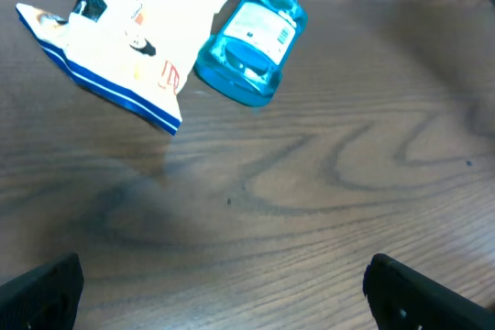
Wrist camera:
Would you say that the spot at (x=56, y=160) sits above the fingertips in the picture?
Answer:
Yes.
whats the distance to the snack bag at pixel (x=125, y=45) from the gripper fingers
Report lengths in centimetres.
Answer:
It's 17.3 centimetres.
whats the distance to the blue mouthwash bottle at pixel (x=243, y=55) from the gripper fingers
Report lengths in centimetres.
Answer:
It's 21.1 centimetres.
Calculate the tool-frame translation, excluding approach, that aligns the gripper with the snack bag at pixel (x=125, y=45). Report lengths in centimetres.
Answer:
It's 6.7 centimetres left and 5.7 centimetres up.
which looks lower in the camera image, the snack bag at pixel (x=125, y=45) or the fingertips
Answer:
In the camera image, the fingertips appear lower than the snack bag at pixel (x=125, y=45).
